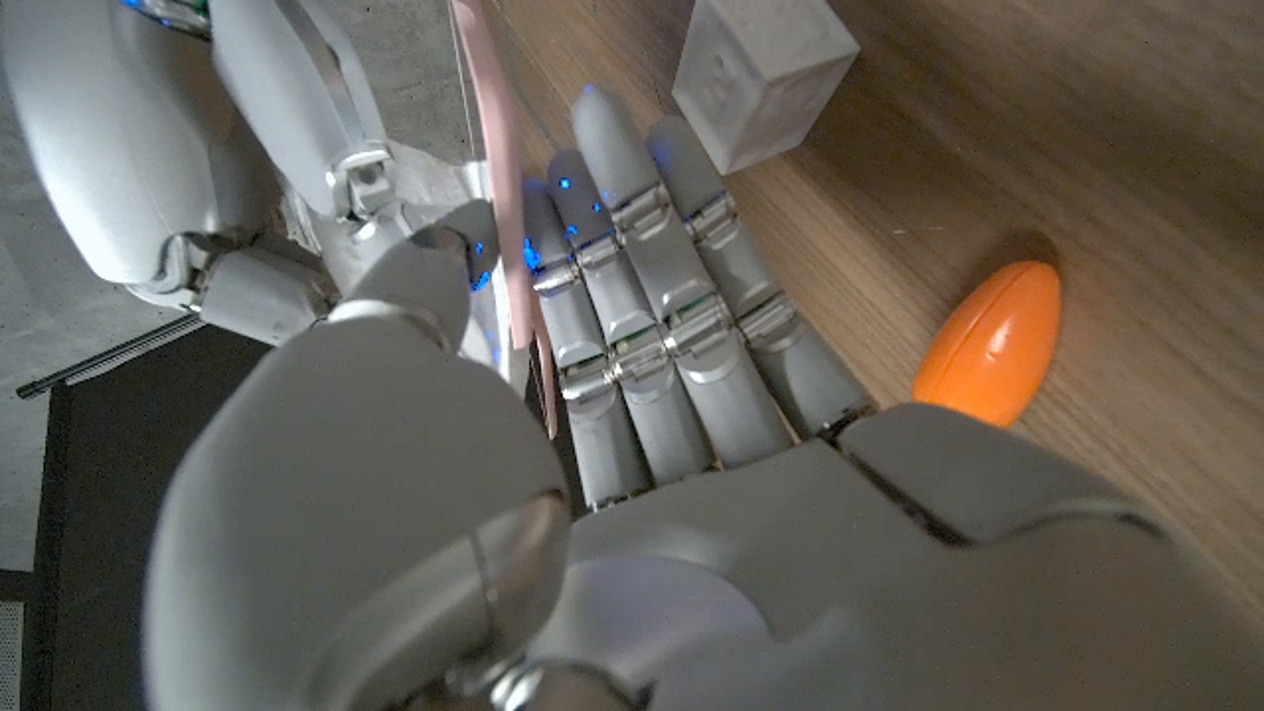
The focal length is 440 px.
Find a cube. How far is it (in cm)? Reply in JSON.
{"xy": [761, 79], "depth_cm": 18.3}
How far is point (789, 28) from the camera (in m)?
0.190
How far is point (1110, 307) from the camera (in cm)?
15.2
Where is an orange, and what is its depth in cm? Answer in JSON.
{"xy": [988, 340], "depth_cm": 16.3}
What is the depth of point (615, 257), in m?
0.109
